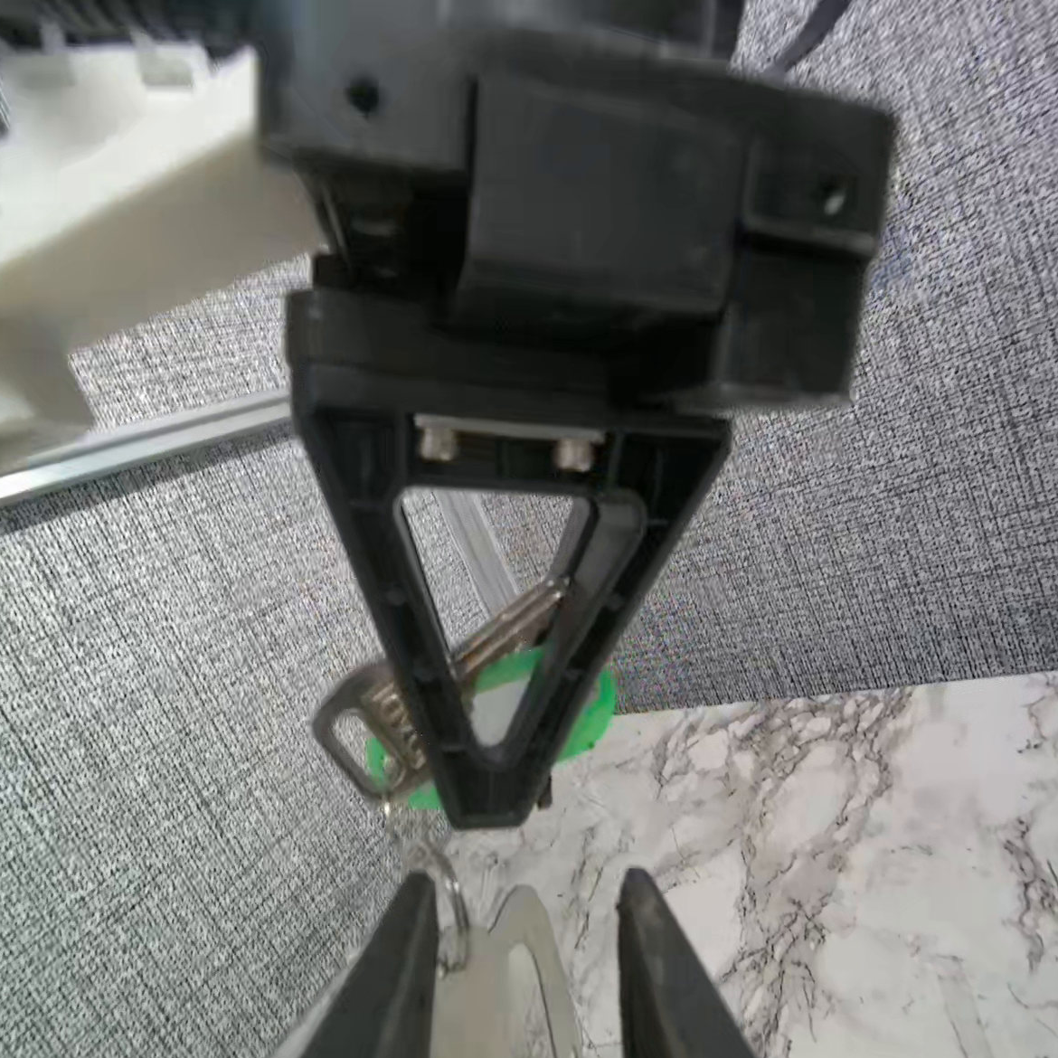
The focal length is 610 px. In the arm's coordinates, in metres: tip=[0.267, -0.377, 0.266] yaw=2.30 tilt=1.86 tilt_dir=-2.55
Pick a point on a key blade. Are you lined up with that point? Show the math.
Key blade: pixel (509, 620)
Going straight down, the gripper lands at: (514, 907)
Gap right in the image ≈ 0.014 m
Gap up in the image ≈ 0.028 m
Image right, in the arm's axes = (cos(yaw), sin(yaw)) = (cos(2.30), sin(2.30)) = (-0.666, 0.746)
Image up, in the arm's axes = (-sin(yaw), cos(yaw)) = (-0.746, -0.666)
Move = gap right × image right + gap up × image up = 0.014 × (-0.666, 0.746) + 0.028 × (-0.746, -0.666) = (-0.030, -0.008) m
New position = tip + move = (0.267, -0.377) + (-0.030, -0.008) = (0.237, -0.385) m
Length of the move = √((-0.030)² + (-0.008)²) = 0.031 m
Lined up (within 0.02 m)? 0.031 ≥ 0.02, so no
